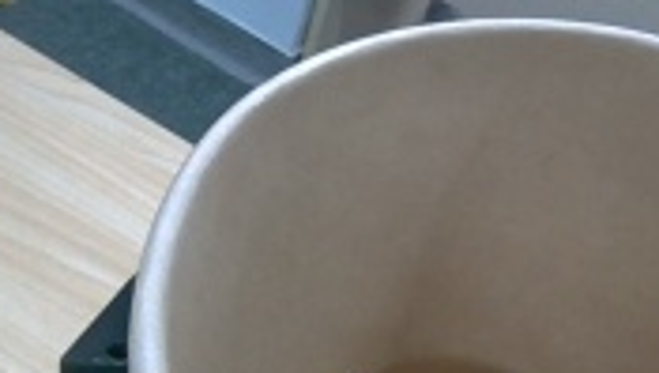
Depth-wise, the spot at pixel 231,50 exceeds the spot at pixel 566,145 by 63 in.
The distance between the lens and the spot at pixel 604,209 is 4 in.
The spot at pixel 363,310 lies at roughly 5 in from the camera.
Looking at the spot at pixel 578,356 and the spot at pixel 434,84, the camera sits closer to the spot at pixel 434,84.
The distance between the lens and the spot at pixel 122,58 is 64 in.
